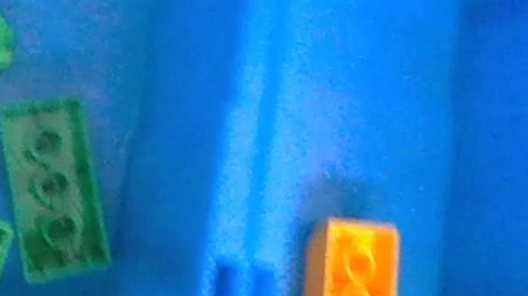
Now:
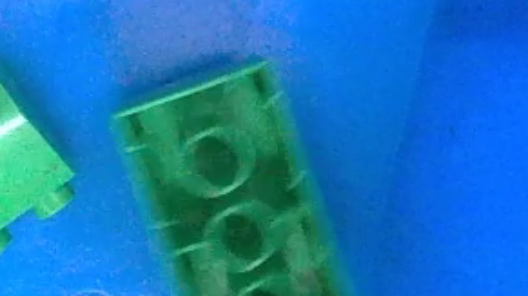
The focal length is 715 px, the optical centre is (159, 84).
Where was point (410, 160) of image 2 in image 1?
[153, 10]
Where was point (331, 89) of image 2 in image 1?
out of view
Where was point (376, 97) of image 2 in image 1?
out of view
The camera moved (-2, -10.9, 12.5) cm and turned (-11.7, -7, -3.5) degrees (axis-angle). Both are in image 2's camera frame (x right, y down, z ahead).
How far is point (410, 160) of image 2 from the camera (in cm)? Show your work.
Same point in image 1: (153, 10)
Lens distortion: small
With the camera's turn undone = (153, 10) rotated by (11.7, 7, 3.5) degrees = (252, -142)
Shift in y = -142 - 160 = -302 px
Pixels from centre = -142 - 84 = -226 px
Depth = (focal length * move down - pixels from centre * move ahead) / shift = (715 * (-10.9) - (-226) * 12.5) / (-302) = (-7793.5 - (-2825)) / (-302) = -4968.5 / (-302) = 16.5 cm
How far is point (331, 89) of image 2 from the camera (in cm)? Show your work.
Same point in image 1: out of view, so can't triangulate
Depth by eye ~ 16.2 cm
